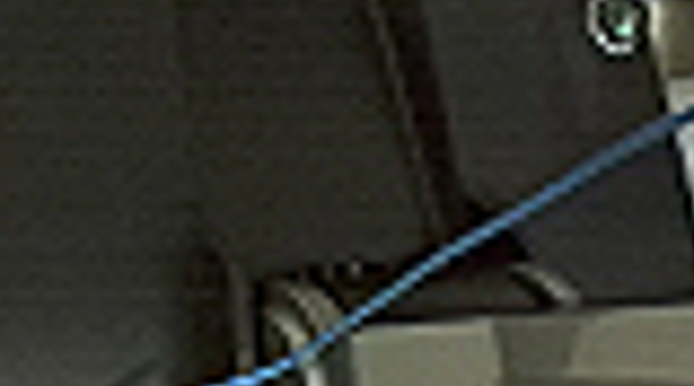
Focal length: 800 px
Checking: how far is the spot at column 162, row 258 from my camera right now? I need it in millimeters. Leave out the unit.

430

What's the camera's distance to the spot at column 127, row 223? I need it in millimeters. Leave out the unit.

429

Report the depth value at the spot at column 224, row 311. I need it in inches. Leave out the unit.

16.5

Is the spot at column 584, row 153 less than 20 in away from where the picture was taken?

No

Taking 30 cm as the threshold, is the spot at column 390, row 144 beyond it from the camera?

Yes

